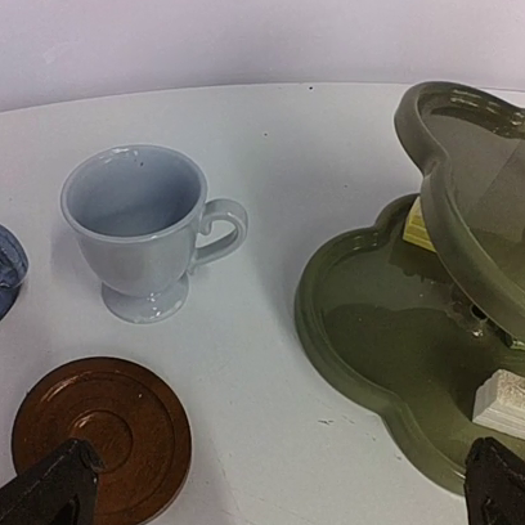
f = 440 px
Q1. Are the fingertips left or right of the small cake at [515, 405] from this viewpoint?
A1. left

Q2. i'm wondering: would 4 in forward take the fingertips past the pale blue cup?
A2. No.

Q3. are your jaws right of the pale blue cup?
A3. Yes.

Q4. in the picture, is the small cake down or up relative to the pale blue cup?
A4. down

